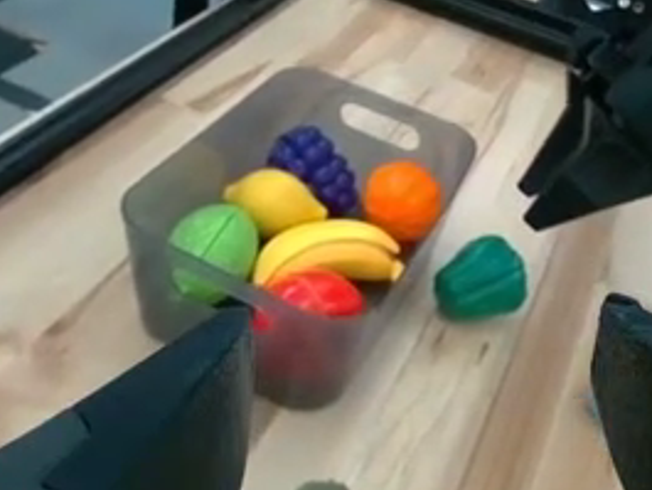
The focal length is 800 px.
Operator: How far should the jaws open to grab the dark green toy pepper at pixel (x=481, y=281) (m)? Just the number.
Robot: 0.05
